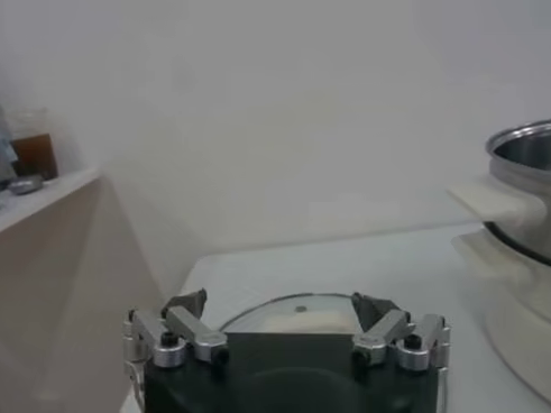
Which is closer to where the photo was taken from, the spot at 536,286 or the spot at 413,304? Reply in plain English.

Of the spot at 536,286 and the spot at 413,304, nearest the camera position is the spot at 536,286.

What's the camera's distance to the spot at 153,214? Reply in plain English.

The estimated depth of the spot at 153,214 from the camera is 73.5 cm.

is the spot at 15,295 closer than 120 cm to the camera
(Y/N)

Y

Find the depth of the spot at 522,383. Reply in plain English.

The spot at 522,383 sits 36.6 cm from the camera.

what depth is the spot at 288,137 at
Reply in plain English.

Looking through the camera, the spot at 288,137 is about 67.2 cm away.

